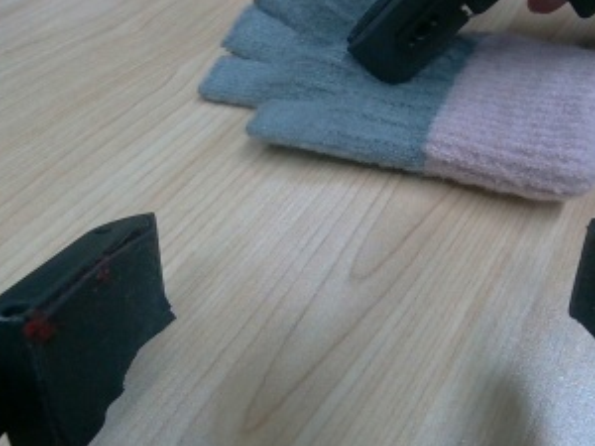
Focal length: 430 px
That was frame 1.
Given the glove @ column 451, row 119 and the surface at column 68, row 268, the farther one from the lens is the glove @ column 451, row 119.
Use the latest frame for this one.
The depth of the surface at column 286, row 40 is 18.8 centimeters.
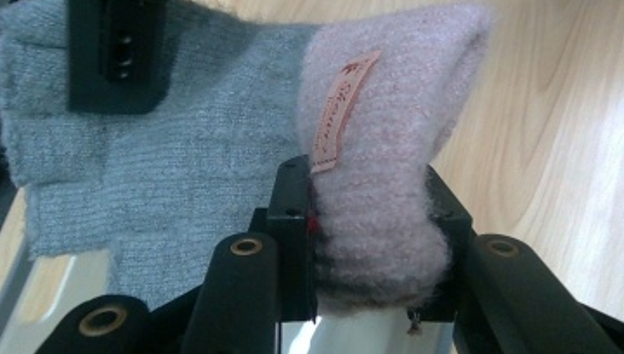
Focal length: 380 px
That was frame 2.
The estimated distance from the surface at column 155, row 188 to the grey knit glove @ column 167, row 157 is 1.1 centimeters.
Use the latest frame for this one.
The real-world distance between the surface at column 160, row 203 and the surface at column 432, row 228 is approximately 8.5 centimeters.
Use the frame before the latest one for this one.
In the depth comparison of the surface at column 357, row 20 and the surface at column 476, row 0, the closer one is the surface at column 476, row 0.
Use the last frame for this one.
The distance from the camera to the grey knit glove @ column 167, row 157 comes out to 11.8 centimeters.
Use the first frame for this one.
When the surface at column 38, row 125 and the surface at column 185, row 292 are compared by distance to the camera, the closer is the surface at column 185, row 292.
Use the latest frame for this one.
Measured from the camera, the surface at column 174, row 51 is 12.3 centimeters away.
